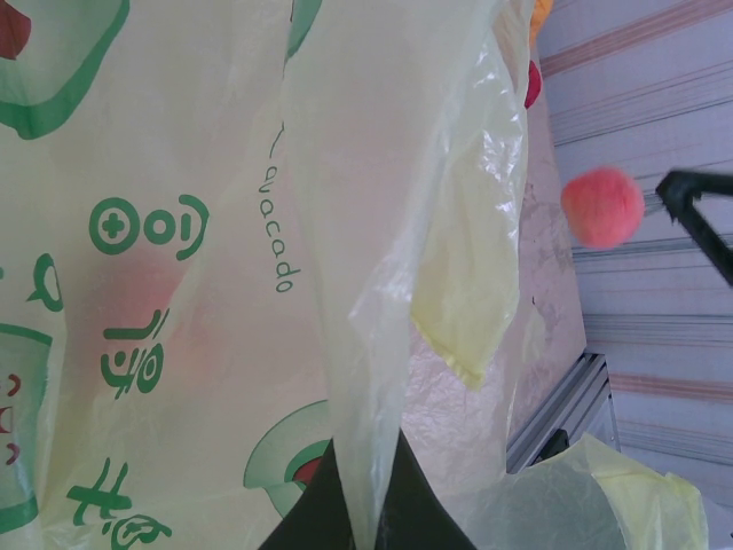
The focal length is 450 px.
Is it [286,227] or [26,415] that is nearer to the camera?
[26,415]

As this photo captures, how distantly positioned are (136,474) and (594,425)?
2.229 feet

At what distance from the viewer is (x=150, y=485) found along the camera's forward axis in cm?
23.2

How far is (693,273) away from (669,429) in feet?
0.87

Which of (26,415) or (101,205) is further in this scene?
(101,205)

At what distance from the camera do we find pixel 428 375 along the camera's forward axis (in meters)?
0.40

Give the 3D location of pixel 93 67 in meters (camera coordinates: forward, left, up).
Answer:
(0.219, 0.133, 0.102)

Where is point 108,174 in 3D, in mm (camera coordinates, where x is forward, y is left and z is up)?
(224, 128, 49)

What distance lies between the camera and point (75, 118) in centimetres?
21.3

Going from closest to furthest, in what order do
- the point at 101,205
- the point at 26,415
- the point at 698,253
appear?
1. the point at 26,415
2. the point at 101,205
3. the point at 698,253

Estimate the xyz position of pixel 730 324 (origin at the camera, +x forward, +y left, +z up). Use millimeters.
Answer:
(615, -513, -73)

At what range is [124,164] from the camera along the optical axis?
231 millimetres

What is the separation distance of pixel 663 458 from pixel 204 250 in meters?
0.81

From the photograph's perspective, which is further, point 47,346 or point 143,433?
point 143,433

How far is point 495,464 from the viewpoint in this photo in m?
0.47

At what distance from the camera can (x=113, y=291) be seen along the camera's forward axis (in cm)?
22.5

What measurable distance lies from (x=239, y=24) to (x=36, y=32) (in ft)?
0.40

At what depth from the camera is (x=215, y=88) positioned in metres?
0.27

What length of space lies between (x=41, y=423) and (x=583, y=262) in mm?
729

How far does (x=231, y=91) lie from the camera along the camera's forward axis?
28.0 cm

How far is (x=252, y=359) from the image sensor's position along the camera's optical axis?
27.9 cm

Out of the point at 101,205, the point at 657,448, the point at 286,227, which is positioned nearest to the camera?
the point at 101,205

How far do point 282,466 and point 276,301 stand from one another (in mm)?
106
